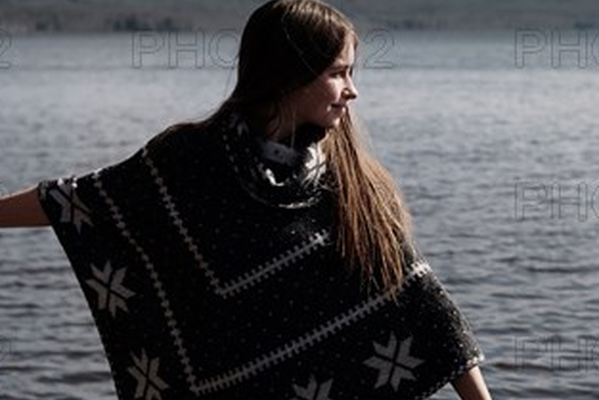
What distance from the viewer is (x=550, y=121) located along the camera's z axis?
124 ft

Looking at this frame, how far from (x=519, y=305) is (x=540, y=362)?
2.25 meters

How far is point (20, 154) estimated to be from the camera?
2726cm

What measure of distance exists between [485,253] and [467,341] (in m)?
12.3

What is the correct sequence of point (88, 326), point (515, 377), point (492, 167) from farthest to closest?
1. point (492, 167)
2. point (88, 326)
3. point (515, 377)

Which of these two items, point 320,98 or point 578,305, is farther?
point 578,305

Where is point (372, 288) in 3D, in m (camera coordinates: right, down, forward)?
(0.17, 0.20, 3.46)

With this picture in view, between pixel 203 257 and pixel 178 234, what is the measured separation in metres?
0.08

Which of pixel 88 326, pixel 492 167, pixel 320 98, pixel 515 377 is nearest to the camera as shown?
pixel 320 98

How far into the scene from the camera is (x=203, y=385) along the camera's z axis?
350cm

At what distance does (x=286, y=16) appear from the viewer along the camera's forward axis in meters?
3.27

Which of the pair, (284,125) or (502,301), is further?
(502,301)

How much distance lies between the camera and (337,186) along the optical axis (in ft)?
11.2

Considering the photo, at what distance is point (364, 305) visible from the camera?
347cm

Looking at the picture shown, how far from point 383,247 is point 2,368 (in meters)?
7.67

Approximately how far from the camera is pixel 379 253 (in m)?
3.42

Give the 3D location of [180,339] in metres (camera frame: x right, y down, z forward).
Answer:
(-0.27, 0.32, 3.49)

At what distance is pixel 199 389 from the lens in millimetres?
3511

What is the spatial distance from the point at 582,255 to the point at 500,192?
19.3 ft

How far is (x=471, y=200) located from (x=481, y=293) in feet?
23.8

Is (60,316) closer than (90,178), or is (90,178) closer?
(90,178)

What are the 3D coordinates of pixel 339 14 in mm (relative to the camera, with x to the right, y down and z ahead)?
(87, -402, 3299)

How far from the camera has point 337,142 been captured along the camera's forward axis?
3.43 meters
